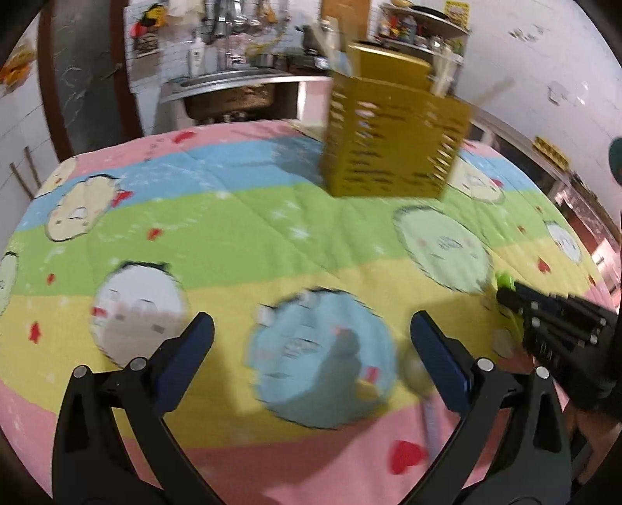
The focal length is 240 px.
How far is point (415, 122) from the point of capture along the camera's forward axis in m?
0.195

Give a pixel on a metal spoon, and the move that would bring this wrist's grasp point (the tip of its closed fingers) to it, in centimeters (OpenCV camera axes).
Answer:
(418, 380), offset (6.9, 5.0, -0.6)

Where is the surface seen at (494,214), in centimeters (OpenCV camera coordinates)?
(25.1, -4.5, 25.6)

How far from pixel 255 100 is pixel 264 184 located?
35.54 inches

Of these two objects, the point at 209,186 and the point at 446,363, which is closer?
the point at 446,363

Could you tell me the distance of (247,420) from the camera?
10.8 centimetres

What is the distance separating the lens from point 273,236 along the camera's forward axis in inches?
8.01

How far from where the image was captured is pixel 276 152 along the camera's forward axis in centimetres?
29.4

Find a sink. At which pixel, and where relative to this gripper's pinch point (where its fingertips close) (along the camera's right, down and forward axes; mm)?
[229,83], offset (-310, -662, 595)

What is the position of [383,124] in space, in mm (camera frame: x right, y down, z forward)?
(67, -114, 195)

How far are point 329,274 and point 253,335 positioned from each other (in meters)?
0.073

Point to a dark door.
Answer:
[86, 70]

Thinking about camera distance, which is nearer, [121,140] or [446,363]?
[446,363]

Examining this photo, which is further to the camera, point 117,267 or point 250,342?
point 117,267

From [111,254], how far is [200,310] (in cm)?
12.0

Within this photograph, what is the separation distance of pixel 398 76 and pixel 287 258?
0.245 meters

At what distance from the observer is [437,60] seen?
0.209m

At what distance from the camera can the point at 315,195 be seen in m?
0.244

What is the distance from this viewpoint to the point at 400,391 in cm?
12.3

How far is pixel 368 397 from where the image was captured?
0.121m
